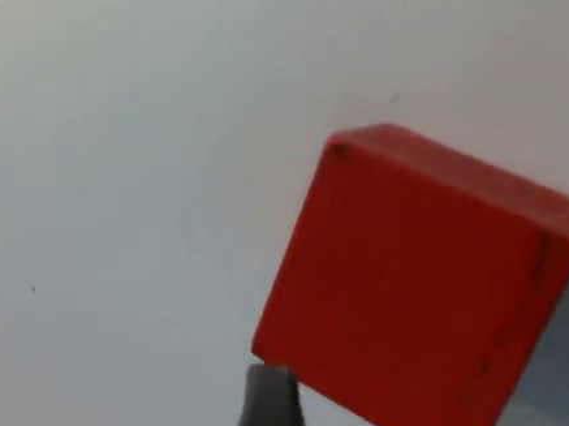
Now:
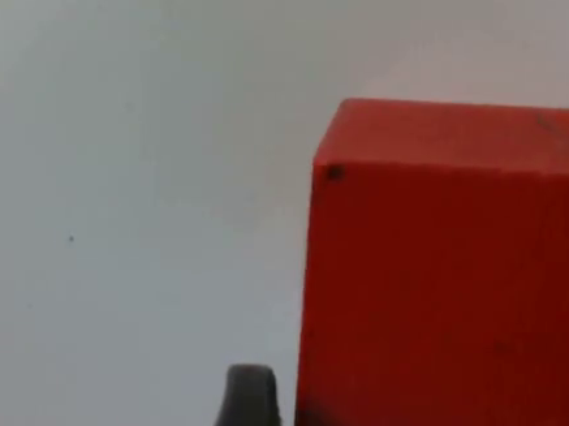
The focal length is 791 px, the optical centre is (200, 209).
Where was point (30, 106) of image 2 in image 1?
[4, 194]
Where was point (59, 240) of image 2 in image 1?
[32, 287]
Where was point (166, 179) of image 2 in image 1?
[89, 228]
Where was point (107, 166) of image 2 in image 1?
[53, 226]
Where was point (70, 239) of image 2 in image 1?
[39, 285]
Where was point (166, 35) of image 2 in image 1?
[73, 129]
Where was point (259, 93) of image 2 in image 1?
[133, 156]
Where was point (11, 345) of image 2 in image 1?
[12, 375]
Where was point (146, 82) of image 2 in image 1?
[67, 163]
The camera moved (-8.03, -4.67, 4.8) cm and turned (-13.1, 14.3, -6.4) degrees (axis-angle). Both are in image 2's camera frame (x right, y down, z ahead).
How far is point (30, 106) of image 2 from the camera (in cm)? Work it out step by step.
Same point in image 1: (4, 194)
Lens distortion: small
Without the rotation = (4, 194) rotated by (13.1, -14.3, 6.4) degrees = (-222, -40)
Parallax in x = -222 - 30 = -252 px
Pixels from centre = -222 - 200 = -422 px
Depth = (focal length * move right - pixels from centre * move ahead) / parallax = (791 * (-8.03) - (-422) * 4.8) / (-252) = (-6351.73 - (-2025.6)) / (-252) = -4326.13 / (-252) = 17.2 cm
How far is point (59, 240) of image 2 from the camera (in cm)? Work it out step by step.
Same point in image 1: (32, 287)
Lens distortion: small
Without the rotation = (32, 287) rotated by (13.1, -14.3, 6.4) degrees = (-191, 70)
Parallax in x = -191 - 59 = -250 px
Pixels from centre = -191 - 200 = -391 px
Depth = (focal length * move right - pixels from centre * move ahead) / parallax = (791 * (-8.03) - (-391) * 4.8) / (-250) = (-6351.73 - (-1876.8)) / (-250) = -4474.93 / (-250) = 17.9 cm
